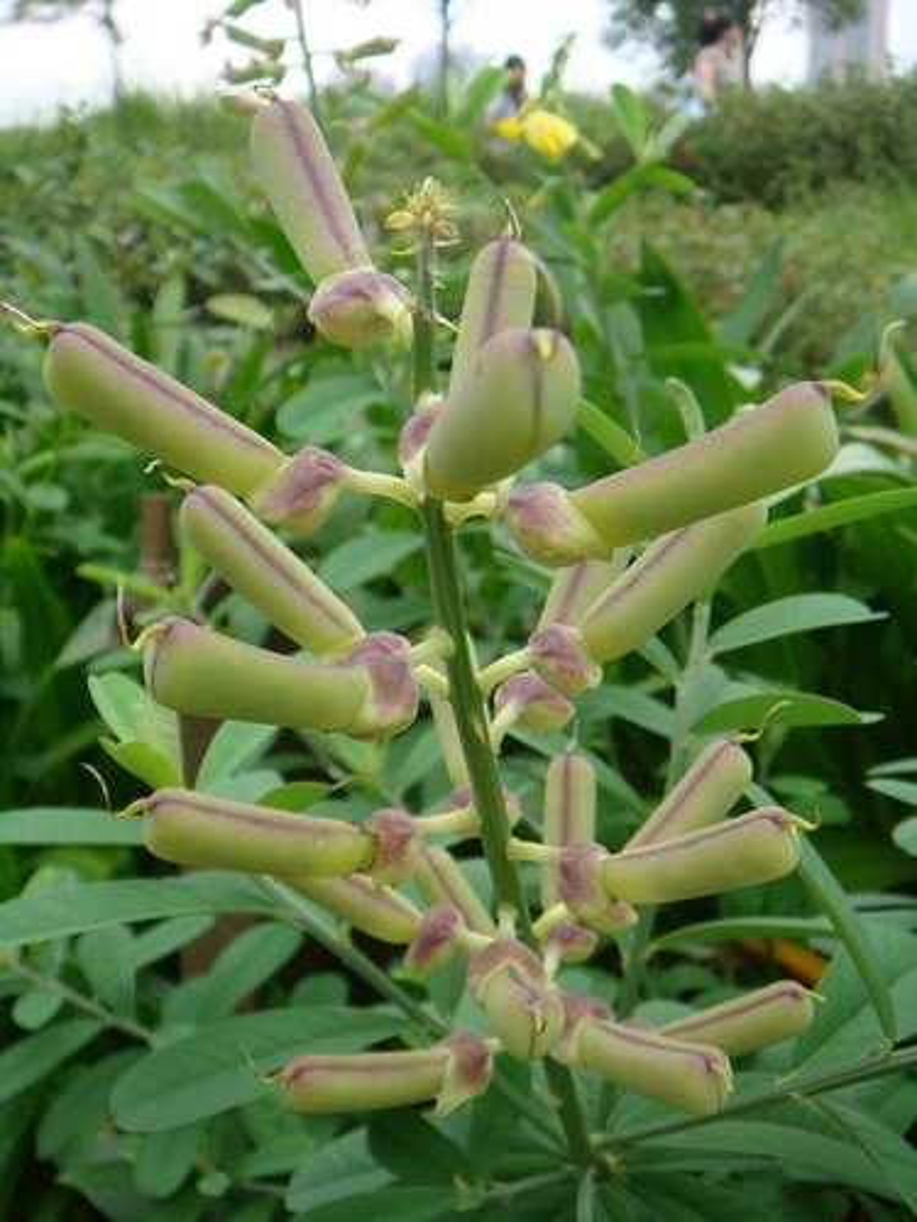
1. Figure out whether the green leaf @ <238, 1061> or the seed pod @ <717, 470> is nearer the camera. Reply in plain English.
Between the seed pod @ <717, 470> and the green leaf @ <238, 1061>, the lens is nearest to the seed pod.
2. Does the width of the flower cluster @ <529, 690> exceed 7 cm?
Yes.
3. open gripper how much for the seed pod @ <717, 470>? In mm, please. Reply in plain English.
The seed pod @ <717, 470> is approximately 10 mm in width.
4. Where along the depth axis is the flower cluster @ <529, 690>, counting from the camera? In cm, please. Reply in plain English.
From the lens, the flower cluster @ <529, 690> is about 38.7 cm away.
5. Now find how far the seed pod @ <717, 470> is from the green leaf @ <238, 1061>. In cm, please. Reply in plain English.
The Euclidean distance from the green leaf @ <238, 1061> to the seed pod @ <717, 470> measures 16.4 cm.
